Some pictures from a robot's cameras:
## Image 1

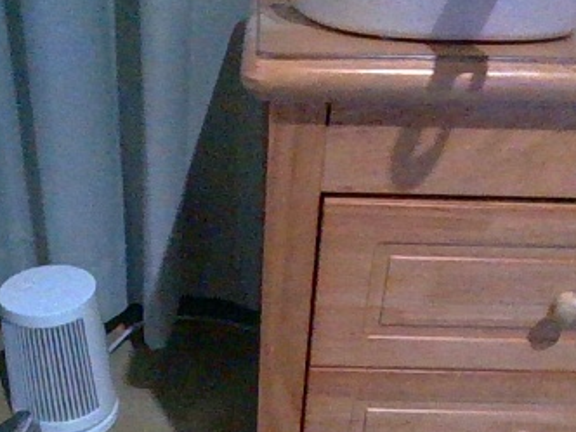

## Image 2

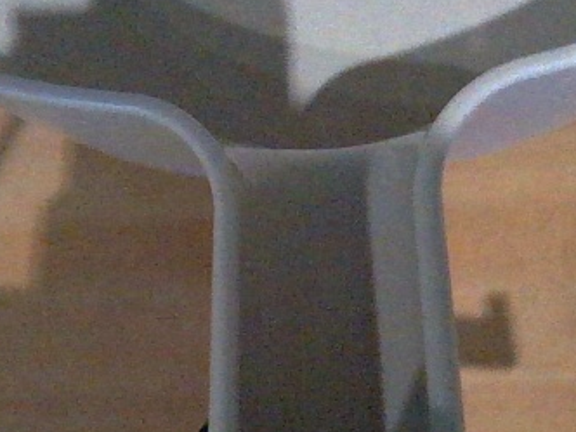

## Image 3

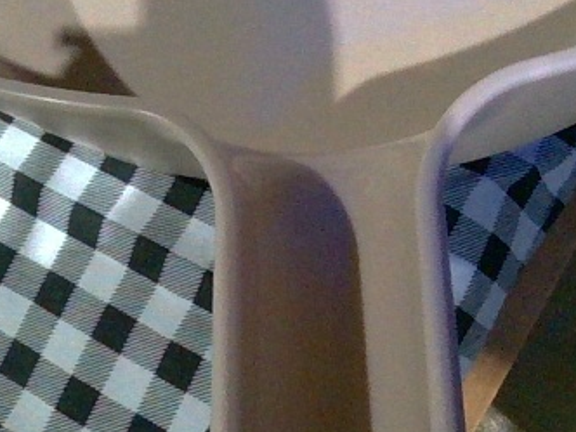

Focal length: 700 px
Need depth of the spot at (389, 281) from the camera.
About 9 centimeters
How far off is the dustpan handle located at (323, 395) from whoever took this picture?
About 9 centimeters
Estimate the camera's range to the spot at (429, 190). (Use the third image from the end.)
About 47 centimeters
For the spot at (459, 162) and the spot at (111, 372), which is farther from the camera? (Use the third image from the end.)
The spot at (111, 372)
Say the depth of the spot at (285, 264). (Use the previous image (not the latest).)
About 10 centimeters
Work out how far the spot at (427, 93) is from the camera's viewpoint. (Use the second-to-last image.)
About 17 centimeters
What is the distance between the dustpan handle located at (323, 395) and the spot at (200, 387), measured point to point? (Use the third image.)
About 9 centimeters
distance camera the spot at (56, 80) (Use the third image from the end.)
About 77 centimeters
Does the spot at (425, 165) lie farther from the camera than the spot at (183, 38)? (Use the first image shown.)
No
